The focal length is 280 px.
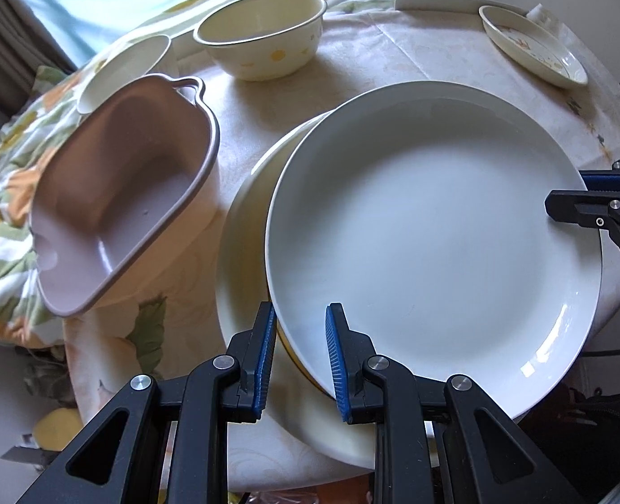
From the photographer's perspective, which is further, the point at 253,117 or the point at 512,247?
the point at 253,117

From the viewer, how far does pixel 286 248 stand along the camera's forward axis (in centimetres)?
12.4

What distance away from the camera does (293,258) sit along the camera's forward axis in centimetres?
12.5

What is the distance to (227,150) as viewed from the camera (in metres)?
0.179

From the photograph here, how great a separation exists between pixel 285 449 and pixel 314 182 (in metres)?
0.142

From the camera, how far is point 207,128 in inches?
4.63

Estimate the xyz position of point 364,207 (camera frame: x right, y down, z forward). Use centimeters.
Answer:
(2.8, -2.3, 14.2)

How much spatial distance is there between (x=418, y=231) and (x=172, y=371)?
16.2 centimetres

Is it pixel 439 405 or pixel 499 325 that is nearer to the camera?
pixel 439 405

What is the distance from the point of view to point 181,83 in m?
0.132

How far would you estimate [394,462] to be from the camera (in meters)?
0.044

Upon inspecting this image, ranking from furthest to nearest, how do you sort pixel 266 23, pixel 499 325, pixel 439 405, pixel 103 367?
pixel 266 23 → pixel 103 367 → pixel 499 325 → pixel 439 405

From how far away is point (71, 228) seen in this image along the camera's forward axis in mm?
152

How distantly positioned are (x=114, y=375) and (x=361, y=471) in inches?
6.50

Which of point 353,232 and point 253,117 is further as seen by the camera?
point 253,117

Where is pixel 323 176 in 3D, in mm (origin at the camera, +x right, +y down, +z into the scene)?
(7, -38, 136)

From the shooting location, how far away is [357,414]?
0.066m

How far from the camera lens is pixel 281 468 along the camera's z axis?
0.117 meters

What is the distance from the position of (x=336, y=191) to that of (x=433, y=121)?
2.90 inches

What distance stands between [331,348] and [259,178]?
8.7cm

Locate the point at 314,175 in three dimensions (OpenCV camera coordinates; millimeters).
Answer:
(2, -38, 133)

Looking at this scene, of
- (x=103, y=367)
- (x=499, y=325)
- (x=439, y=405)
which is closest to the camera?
(x=439, y=405)

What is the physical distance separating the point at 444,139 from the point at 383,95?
44 mm
